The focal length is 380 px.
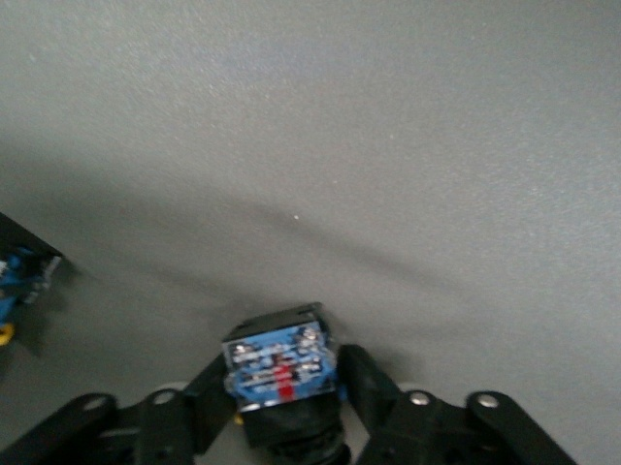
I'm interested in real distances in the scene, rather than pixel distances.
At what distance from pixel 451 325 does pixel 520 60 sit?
0.344ft

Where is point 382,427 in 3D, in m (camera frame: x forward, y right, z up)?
(0.093, 0.017, -0.048)

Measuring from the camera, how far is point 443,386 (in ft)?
0.491

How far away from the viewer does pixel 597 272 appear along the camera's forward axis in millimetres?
144

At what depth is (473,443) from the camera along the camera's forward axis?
92 mm

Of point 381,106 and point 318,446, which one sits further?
point 381,106

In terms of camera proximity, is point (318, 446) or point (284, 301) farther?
point (284, 301)

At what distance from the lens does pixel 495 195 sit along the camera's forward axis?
0.473ft

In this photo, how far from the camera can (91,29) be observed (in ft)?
0.481

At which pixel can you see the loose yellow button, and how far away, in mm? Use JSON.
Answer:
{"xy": [279, 360], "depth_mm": 123}

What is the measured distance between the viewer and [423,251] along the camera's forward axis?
0.147m

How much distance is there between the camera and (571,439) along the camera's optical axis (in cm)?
14.9

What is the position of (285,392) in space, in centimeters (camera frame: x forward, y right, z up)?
(12.1, -0.9, -5.2)

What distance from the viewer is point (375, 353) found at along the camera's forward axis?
150mm

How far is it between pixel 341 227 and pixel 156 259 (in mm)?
75

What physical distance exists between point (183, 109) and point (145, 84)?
1.8cm

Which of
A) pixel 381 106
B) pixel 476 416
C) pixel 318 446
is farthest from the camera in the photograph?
pixel 381 106

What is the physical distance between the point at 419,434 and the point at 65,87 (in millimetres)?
175
